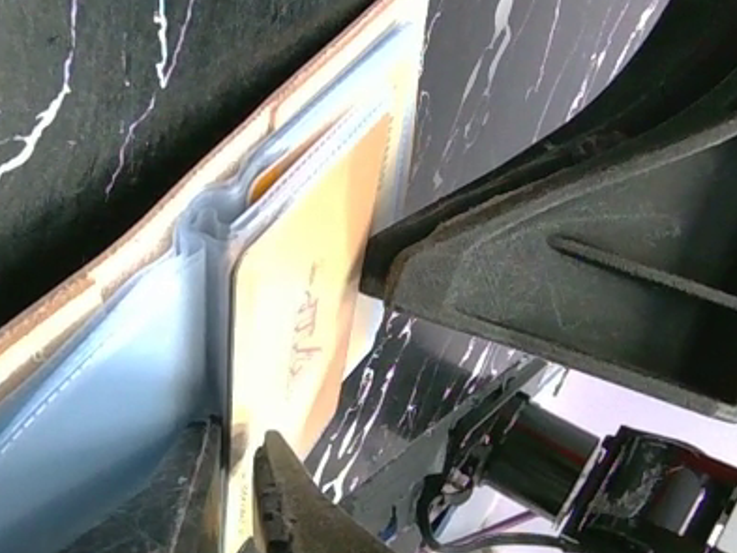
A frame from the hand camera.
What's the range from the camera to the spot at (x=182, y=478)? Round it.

approximately 0.11 meters

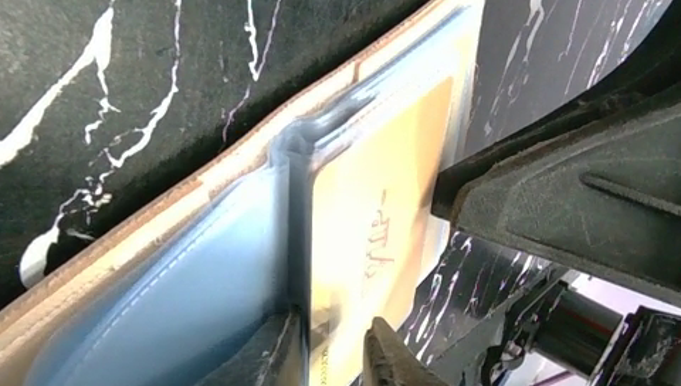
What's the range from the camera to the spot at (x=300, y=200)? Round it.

approximately 0.13 meters

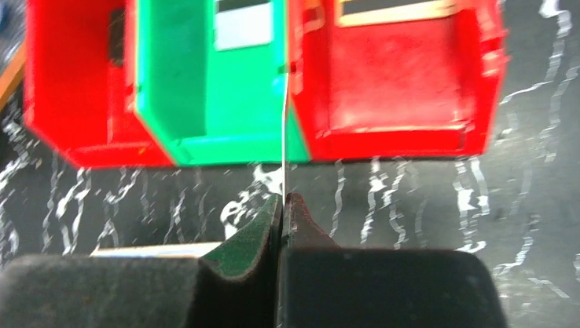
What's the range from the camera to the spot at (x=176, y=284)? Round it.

approximately 0.03 meters

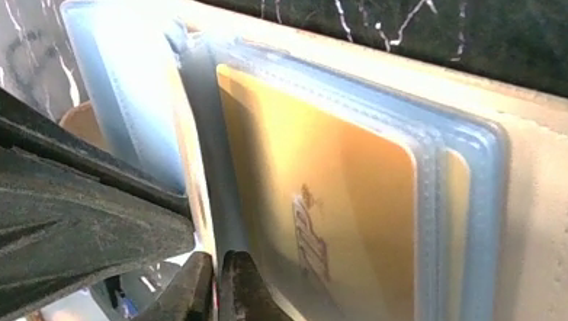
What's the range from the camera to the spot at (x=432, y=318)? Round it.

approximately 0.10 meters

